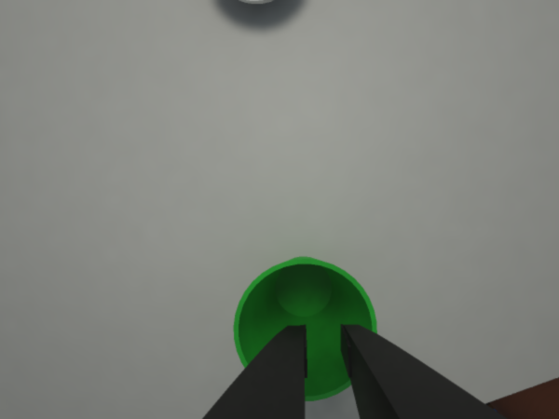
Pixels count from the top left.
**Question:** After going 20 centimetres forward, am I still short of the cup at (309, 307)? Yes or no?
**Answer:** no

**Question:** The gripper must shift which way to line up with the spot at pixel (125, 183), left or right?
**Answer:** left

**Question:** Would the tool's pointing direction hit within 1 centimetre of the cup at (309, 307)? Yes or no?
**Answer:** no

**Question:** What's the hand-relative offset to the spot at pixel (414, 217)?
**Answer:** right 9.8 centimetres, up 6.1 centimetres and forward 13.2 centimetres

